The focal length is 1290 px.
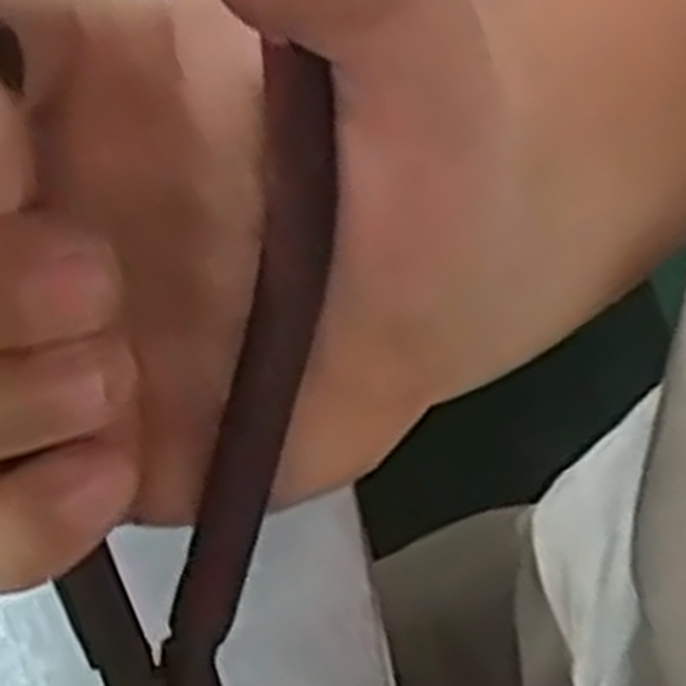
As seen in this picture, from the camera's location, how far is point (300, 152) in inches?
7.46

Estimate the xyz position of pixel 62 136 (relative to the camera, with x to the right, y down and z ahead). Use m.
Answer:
(-0.040, -0.030, 0.182)

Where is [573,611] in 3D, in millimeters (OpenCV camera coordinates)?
(74, 85, 426)

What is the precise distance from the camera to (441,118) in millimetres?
192

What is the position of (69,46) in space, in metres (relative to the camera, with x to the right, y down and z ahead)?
(-0.038, -0.042, 0.177)

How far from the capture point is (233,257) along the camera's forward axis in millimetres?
203

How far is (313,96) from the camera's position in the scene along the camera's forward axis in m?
0.184

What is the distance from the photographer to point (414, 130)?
0.626 feet

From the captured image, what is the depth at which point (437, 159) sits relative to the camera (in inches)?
7.68

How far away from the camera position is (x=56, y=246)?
0.160 meters

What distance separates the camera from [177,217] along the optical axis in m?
0.195

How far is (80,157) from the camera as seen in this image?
0.605ft
